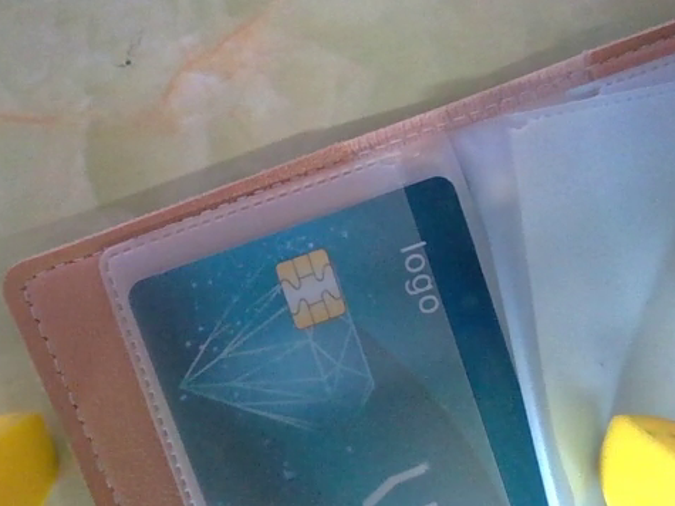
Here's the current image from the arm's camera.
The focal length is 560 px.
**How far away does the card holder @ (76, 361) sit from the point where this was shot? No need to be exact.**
9 centimeters

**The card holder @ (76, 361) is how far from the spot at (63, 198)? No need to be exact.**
3 centimeters

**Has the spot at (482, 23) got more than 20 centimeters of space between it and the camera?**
No

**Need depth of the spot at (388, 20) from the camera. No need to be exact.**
10 centimeters

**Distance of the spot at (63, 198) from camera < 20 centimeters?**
Yes

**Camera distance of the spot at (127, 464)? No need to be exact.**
9 centimeters

